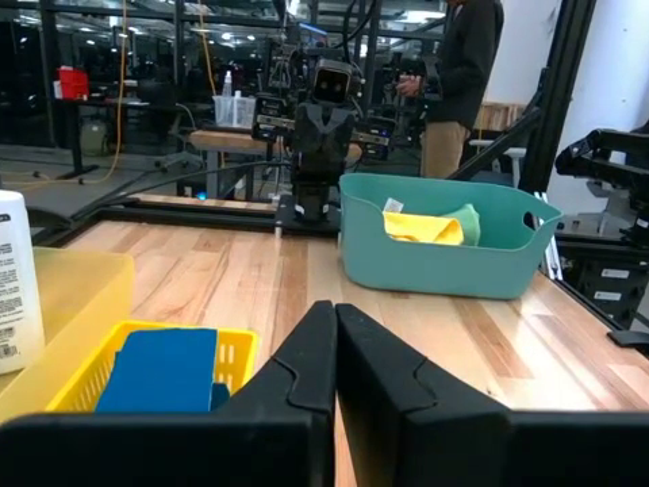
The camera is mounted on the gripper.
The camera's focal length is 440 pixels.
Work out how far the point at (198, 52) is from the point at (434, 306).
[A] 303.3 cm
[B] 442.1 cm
[B] 442.1 cm
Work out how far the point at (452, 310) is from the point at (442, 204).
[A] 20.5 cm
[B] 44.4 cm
[A] 20.5 cm
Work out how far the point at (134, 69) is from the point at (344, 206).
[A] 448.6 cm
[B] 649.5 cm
[A] 448.6 cm
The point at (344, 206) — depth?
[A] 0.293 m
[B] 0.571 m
[B] 0.571 m
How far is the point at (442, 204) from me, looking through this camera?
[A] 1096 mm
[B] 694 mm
[B] 694 mm
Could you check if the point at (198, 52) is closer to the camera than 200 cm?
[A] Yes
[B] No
[B] No
